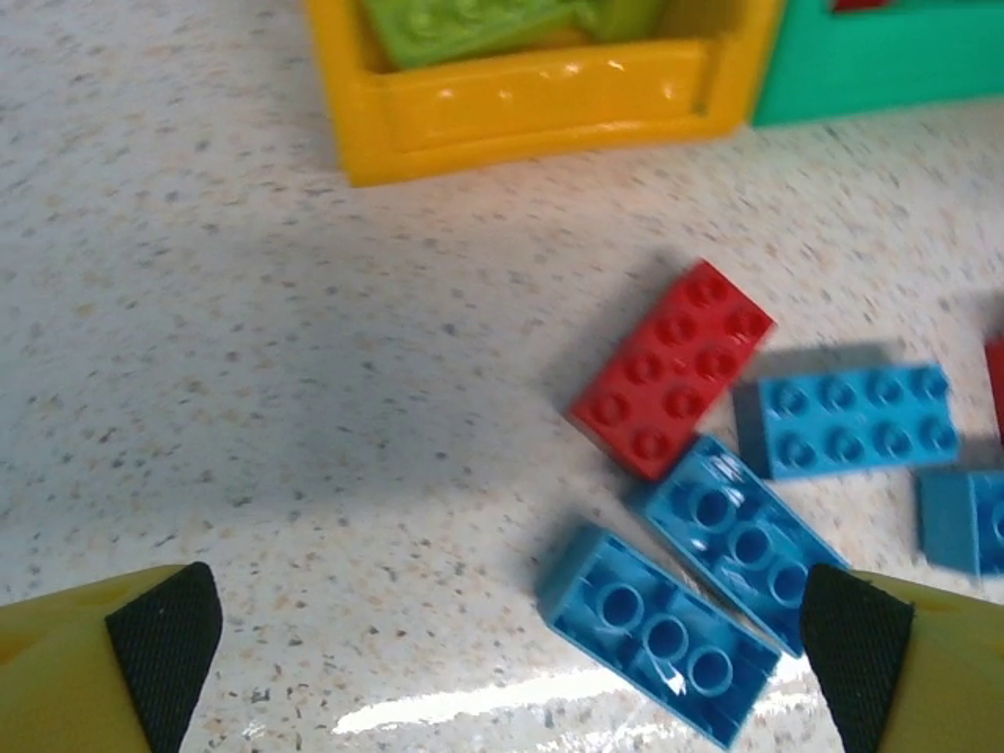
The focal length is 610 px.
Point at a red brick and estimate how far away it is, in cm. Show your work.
Pixel: (672, 369)
Endpoints: (608, 450), (739, 289)
Size in the image = √((739 - 608)² + (450 - 289)²) = 208 px
Real size ≈ 6.4 cm
Distance from the camera = focal length · real size / size in the image = 610 · 6.4 / 208 = 18.8 cm
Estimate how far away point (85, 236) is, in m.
0.184
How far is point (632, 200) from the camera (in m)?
0.207
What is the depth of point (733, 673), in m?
0.178
